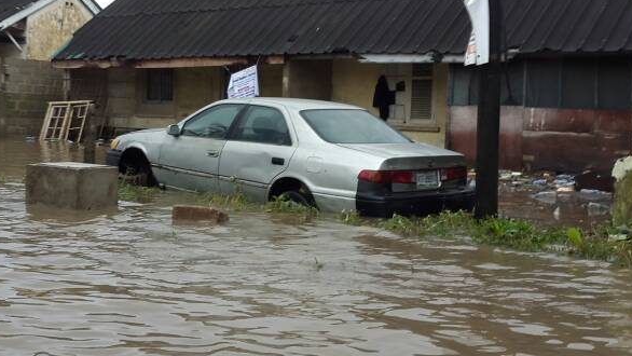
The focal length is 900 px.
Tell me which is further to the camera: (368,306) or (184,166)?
(184,166)

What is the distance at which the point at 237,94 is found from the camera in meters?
14.2

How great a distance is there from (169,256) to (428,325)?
2.32 metres

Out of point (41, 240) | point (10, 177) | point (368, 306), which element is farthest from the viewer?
point (10, 177)

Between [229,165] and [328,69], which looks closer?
[229,165]

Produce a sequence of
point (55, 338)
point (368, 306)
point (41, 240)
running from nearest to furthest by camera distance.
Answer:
1. point (55, 338)
2. point (368, 306)
3. point (41, 240)

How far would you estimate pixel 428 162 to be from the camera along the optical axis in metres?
8.50

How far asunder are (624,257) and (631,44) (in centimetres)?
760

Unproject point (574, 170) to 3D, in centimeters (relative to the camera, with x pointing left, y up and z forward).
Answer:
(-403, 11, 1431)

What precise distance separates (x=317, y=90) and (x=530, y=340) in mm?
15035

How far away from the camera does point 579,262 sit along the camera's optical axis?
6.70 m

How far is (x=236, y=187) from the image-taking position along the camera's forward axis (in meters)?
9.28

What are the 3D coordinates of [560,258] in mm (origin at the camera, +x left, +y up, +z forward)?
(-1828, -602, 6860)

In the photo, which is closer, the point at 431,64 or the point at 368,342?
the point at 368,342

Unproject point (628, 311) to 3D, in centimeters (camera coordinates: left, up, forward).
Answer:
(-174, -74, 514)

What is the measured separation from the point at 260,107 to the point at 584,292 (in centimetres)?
462

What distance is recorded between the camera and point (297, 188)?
876cm

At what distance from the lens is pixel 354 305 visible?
5.06 metres

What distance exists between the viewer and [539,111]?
48.2 ft

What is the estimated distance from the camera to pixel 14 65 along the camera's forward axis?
73.1ft

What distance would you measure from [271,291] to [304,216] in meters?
2.88

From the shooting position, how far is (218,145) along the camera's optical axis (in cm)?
955

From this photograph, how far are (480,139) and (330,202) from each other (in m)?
1.47
